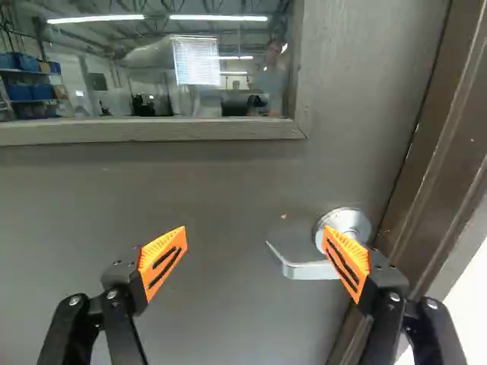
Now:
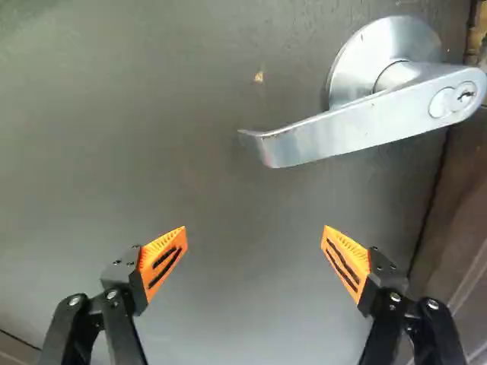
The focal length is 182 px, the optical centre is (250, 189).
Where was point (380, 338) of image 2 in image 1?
on the gripper
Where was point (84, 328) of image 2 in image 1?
on the gripper
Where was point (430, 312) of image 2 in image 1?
on the gripper
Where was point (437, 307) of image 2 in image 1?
on the gripper
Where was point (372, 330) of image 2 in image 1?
on the gripper
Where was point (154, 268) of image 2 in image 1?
on the gripper
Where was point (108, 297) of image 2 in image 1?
on the gripper
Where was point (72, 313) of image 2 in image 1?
on the gripper
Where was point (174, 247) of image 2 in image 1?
on the gripper
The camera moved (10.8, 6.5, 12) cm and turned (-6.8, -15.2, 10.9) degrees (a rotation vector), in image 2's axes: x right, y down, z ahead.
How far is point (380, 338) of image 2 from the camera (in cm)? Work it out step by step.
In image 1: it moves with the camera, so can't triangulate
Depth ≈ 8.3 cm
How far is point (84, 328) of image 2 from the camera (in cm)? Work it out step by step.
In image 1: it moves with the camera, so can't triangulate
Depth ≈ 9.8 cm
